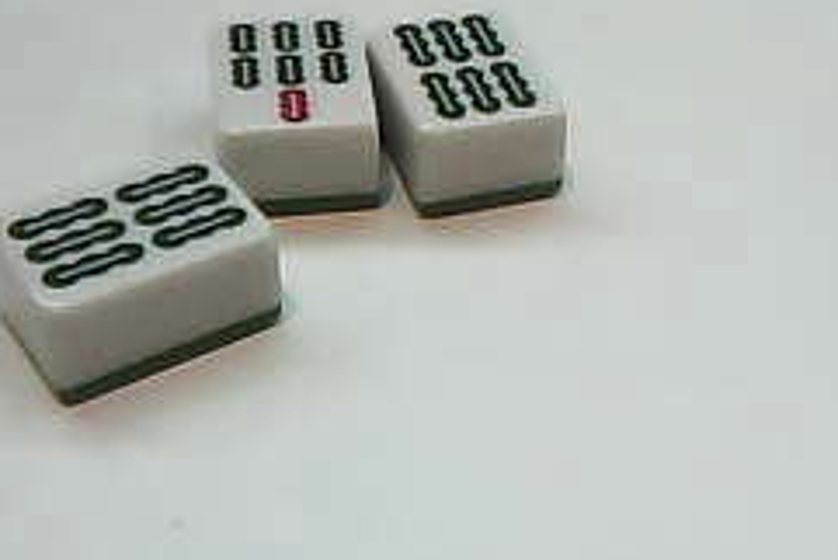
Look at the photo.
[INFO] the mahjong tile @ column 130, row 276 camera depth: 274 millimeters
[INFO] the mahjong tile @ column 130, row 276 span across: 48 millimeters
